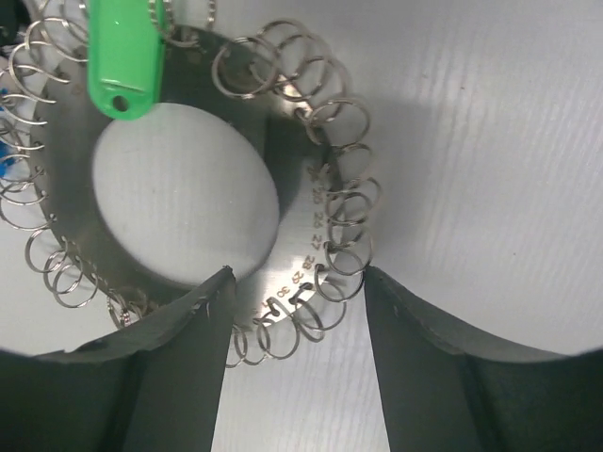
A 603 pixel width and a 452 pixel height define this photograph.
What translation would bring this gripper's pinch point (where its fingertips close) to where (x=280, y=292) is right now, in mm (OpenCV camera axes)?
(-9, 11, 22)

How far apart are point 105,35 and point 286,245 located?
3.97 inches

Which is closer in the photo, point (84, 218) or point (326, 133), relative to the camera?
point (326, 133)

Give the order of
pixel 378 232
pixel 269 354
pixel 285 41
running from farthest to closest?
pixel 269 354 → pixel 378 232 → pixel 285 41

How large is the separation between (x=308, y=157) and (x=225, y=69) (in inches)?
1.73

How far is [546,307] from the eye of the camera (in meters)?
0.15

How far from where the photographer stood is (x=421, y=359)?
79mm

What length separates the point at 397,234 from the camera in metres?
0.15

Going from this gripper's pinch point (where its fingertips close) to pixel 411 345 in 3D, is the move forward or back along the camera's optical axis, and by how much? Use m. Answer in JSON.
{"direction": "back", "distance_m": 0.064}

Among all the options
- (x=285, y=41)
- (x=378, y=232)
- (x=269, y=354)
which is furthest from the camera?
(x=269, y=354)

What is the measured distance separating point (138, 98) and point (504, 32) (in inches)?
4.99

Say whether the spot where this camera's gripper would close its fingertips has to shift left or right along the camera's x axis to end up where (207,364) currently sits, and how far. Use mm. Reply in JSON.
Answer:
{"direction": "left", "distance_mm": 26}

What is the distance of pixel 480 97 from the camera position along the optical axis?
125 millimetres

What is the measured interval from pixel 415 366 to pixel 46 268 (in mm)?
191

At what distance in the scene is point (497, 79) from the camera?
0.400ft

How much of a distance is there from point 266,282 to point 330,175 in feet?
0.20

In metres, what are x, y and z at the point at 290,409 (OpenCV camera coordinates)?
(-0.007, 0.100, 0.204)

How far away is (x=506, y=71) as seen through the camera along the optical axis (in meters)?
0.12

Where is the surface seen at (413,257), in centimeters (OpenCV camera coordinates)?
(4.6, 1.1, 15.4)

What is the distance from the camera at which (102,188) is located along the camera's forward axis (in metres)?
0.16

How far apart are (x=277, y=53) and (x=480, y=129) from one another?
0.251 ft

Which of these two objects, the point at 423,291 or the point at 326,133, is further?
the point at 423,291

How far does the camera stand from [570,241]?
0.460 ft

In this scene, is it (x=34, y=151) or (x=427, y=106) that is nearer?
(x=427, y=106)

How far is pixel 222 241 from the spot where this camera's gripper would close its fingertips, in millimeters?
40

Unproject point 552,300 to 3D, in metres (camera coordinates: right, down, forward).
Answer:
(0.104, 0.029, 0.152)

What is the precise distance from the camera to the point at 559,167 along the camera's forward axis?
13.0 cm
